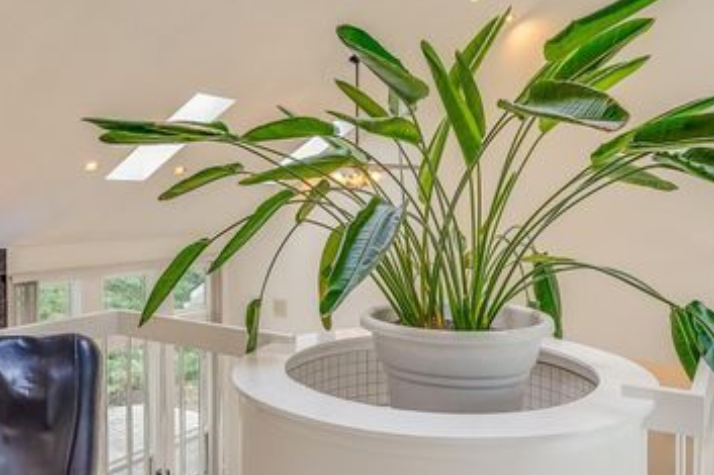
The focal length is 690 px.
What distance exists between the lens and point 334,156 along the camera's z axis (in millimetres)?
2001

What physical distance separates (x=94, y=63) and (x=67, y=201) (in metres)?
1.78

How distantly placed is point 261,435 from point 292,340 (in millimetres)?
726

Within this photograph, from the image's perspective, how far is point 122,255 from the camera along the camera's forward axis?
6.98m

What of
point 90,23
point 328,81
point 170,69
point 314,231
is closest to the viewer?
point 90,23

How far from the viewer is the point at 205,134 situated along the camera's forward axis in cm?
201

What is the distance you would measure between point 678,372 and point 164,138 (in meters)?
5.53

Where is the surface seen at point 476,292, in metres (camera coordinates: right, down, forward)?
(0.36, 0.17, 2.07)

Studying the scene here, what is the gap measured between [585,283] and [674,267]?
0.87 m

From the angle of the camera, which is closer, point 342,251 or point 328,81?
point 342,251

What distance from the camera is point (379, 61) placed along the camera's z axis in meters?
1.96

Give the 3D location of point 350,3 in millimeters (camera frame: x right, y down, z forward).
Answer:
(-39, -1681, 5177)

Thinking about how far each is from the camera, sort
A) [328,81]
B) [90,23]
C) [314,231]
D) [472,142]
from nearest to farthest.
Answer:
[472,142]
[90,23]
[328,81]
[314,231]

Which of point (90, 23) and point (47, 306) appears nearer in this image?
point (90, 23)

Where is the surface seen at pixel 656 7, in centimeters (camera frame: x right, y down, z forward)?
(289, -220, 682)

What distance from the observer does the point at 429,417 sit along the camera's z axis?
1.74 m

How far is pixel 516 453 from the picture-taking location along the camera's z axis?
5.29ft

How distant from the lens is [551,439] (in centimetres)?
162

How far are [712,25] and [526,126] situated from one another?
5.59m

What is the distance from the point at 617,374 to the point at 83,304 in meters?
5.71

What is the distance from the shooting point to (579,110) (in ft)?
4.72

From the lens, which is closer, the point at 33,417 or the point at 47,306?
the point at 33,417

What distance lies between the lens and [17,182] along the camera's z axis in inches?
202
